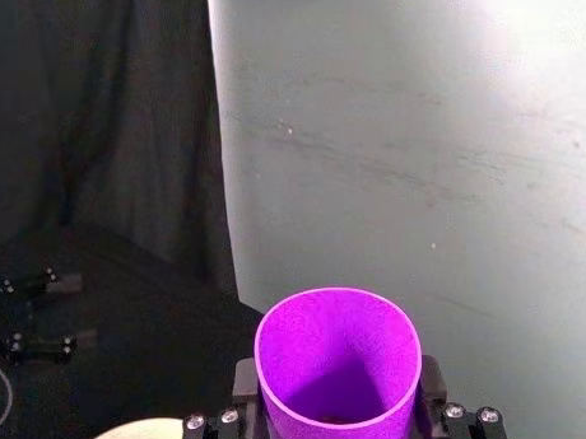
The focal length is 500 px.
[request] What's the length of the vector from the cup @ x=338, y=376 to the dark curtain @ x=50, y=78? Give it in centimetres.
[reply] 85.3
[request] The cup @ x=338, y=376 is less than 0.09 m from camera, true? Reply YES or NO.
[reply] NO
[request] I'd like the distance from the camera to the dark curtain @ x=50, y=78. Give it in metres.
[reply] 0.849
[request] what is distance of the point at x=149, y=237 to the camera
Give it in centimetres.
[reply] 105.5
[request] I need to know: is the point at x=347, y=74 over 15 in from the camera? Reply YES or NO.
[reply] YES
